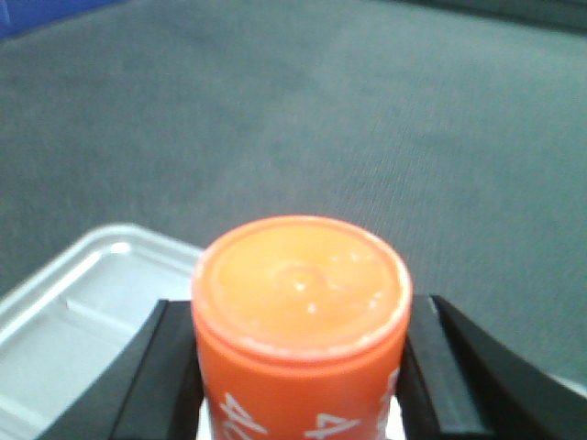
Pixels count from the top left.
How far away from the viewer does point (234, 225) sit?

Somewhere near 25.2 cm.

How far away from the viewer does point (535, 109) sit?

Somewhere near 42.9 cm.

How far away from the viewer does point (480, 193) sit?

Somewhere near 30.4 cm.

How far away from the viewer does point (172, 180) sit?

Somewhere near 28.0 cm.

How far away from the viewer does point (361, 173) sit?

Somewhere near 30.9 cm.

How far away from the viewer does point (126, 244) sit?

Somewhere near 22.3 cm.

